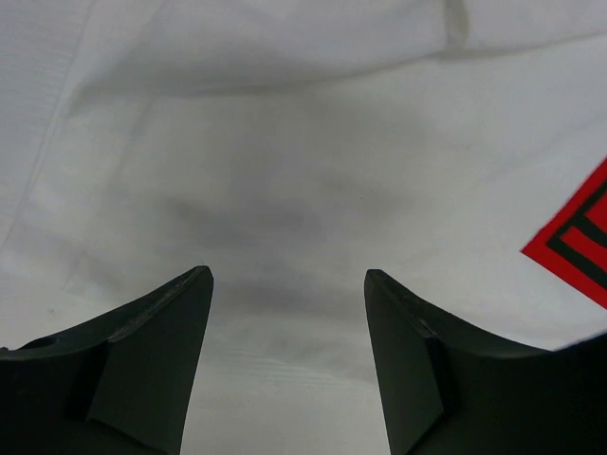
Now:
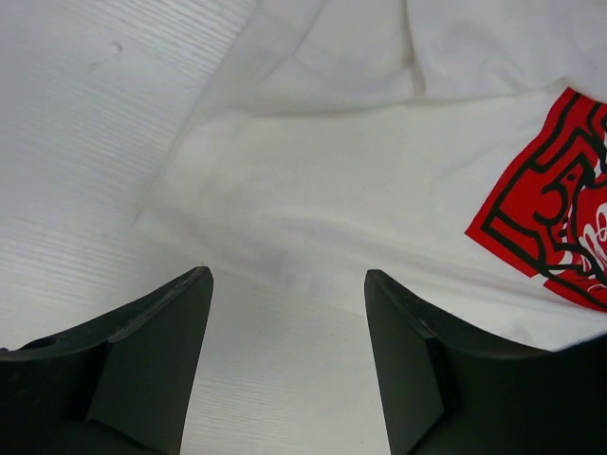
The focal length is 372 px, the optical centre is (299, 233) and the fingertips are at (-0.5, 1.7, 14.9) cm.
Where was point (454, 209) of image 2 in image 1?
[513, 221]
